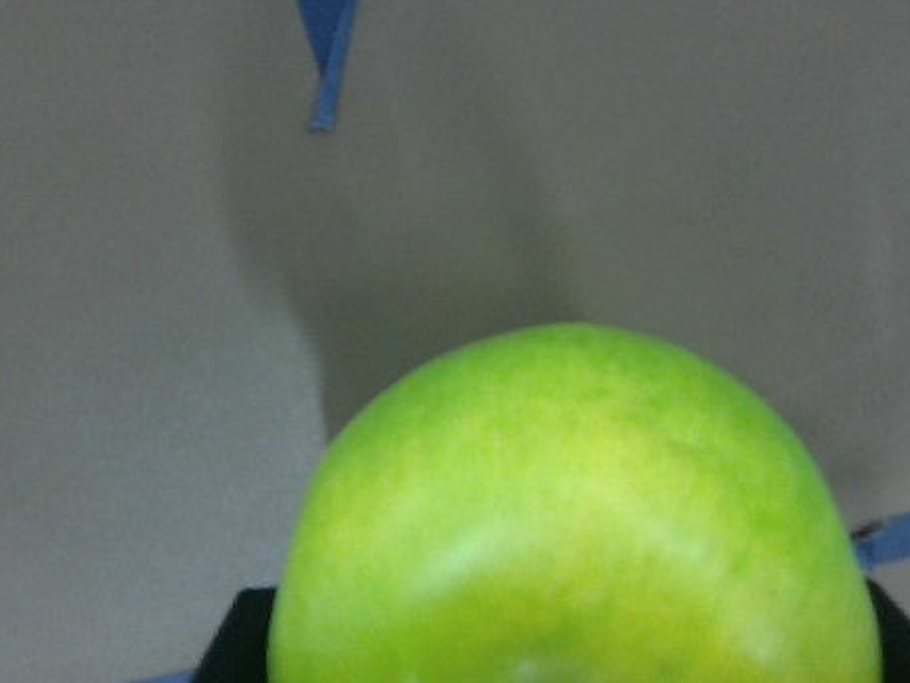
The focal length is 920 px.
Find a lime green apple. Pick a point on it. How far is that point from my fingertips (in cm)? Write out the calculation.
Where the fingertips would meet: at (549, 607), depth ≈ 16.0 cm
Lime green apple: at (567, 541), depth ≈ 11.1 cm
Ahead = object depth − fingertip depth = 11.1 − 16.0 = -4.9 cm
Right of the fingertips ≈ -0.1 cm
Down from the fingertips ≈ -2.6 cm
Distance = √(ahead² + right² + down²) = √((-4.9)² + (-0.1)² + (-2.6)²) = 5.5 cm
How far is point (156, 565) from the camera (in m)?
0.175
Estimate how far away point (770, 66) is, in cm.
14.3
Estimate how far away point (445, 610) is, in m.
0.111
